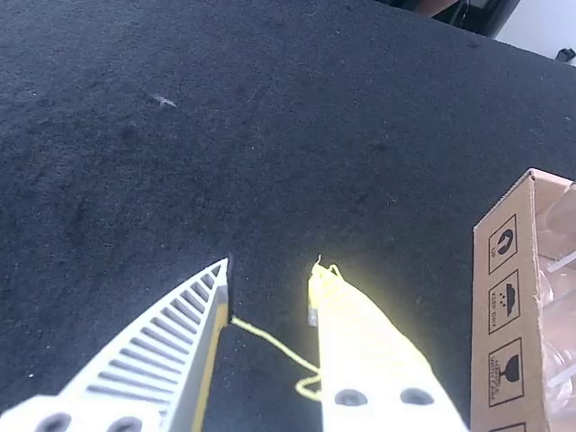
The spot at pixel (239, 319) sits 186 millimeters from the camera.
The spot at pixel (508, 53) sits 351 millimeters from the camera.
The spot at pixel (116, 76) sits 268 millimeters from the camera.
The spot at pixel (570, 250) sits 214 millimeters from the camera.
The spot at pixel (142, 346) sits 83 millimeters from the camera.
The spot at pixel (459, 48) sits 346 millimeters from the camera.
